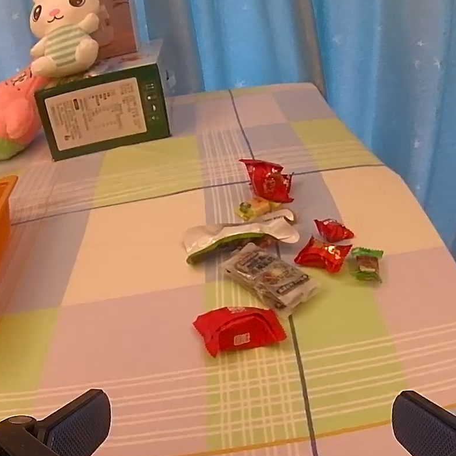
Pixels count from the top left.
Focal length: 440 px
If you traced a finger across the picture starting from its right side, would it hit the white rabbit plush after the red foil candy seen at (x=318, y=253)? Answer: Yes
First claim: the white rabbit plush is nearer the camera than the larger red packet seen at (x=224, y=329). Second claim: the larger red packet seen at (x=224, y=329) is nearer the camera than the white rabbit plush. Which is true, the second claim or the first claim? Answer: The second claim
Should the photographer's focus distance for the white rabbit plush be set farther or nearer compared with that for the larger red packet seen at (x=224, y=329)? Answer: Farther
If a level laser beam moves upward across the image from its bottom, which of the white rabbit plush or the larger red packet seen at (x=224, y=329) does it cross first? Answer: The larger red packet
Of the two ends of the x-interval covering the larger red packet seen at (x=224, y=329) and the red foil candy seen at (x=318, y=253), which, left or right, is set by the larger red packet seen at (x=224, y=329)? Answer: Left
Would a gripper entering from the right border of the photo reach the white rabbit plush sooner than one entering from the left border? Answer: No
